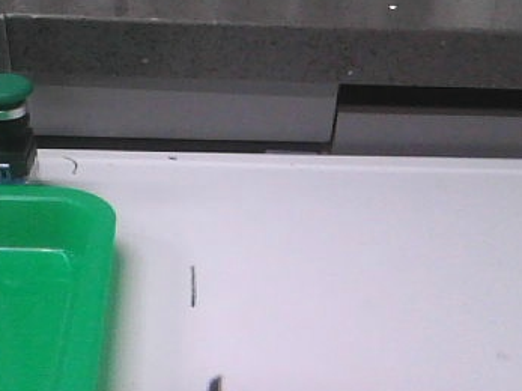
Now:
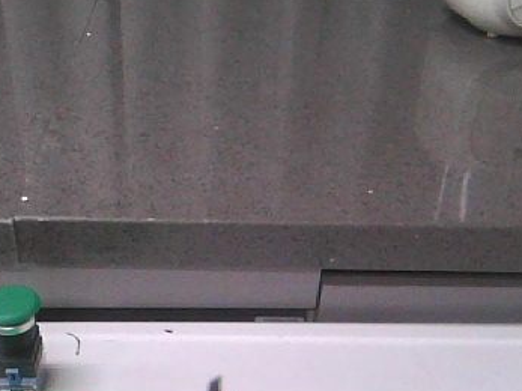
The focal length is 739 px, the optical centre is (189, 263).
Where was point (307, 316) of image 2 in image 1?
[321, 150]
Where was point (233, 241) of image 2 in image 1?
[244, 47]
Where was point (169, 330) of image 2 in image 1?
[172, 157]
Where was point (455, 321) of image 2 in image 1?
[479, 155]
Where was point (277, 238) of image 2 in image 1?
[291, 44]
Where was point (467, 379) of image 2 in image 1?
[493, 198]
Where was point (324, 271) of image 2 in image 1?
[341, 89]
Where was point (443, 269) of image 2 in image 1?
[469, 86]
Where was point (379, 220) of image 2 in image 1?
[403, 26]
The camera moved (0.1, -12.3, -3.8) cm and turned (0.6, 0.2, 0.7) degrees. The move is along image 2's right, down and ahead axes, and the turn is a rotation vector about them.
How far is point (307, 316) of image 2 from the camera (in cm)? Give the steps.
In image 1: (321, 150)
Lens distortion: small
Without the rotation = (321, 150) rotated by (-0.6, -0.2, -0.7) degrees = (317, 156)
Shift in y = 156 - 316 = -160 px
Pixels from centre = 156 - 263 = -107 px
Depth = (focal length * move down - pixels from centre * move ahead) / shift = (739 * (-12.3) - (-107) * (-3.8)) / (-160) = (-9089.7 - 406.6) / (-160) = -9496.3 / (-160) = 59.4 cm
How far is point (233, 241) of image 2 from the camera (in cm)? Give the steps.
In image 1: (244, 47)
Lens distortion: small
Without the rotation = (244, 47) rotated by (-0.6, -0.2, -0.7) degrees = (239, 55)
Shift in y = 55 - 241 = -186 px
Pixels from centre = 55 - 263 = -208 px
Depth = (focal length * move down - pixels from centre * move ahead) / shift = (739 * (-12.3) - (-208) * (-3.8)) / (-186) = (-9089.7 - 790.4) / (-186) = -9880.1 / (-186) = 53.1 cm
